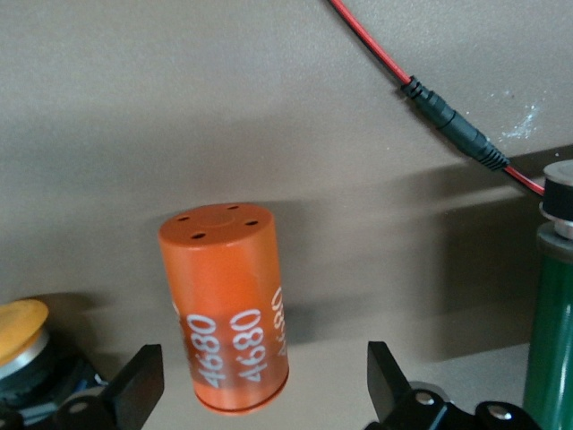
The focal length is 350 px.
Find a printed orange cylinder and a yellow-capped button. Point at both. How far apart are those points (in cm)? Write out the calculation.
Printed orange cylinder: at (228, 309), depth ~ 12.7 cm
Yellow-capped button: at (19, 328), depth ~ 14.5 cm
Gap across the image ~ 9.3 cm
Depth gap = 14.5 - 12.7 = 1.8 cm
Distance = sqrt(gap across the image**2 + depth gap**2) = sqrt(9.3**2 + 1.8**2) = 9.5 cm
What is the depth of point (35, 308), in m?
0.154
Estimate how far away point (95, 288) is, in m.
0.165
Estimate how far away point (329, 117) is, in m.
0.147
